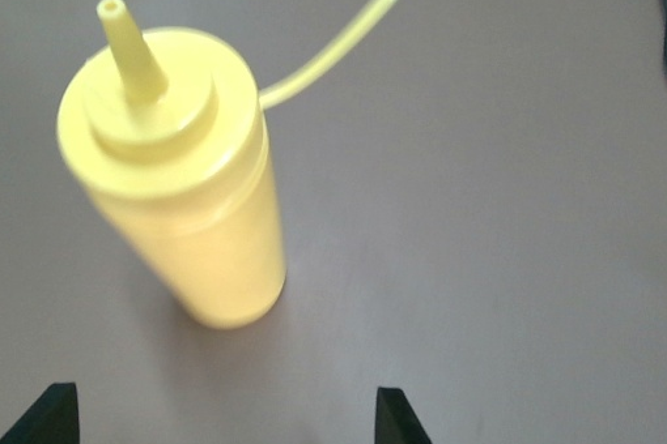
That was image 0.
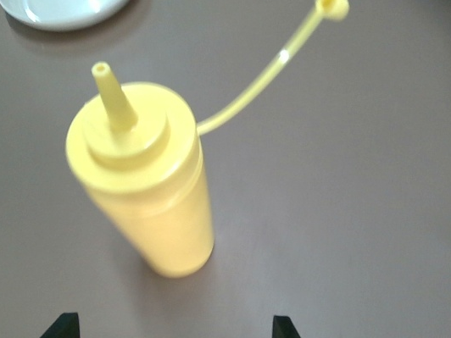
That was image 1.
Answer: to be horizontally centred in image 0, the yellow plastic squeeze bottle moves right.
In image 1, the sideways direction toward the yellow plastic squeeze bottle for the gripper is left.
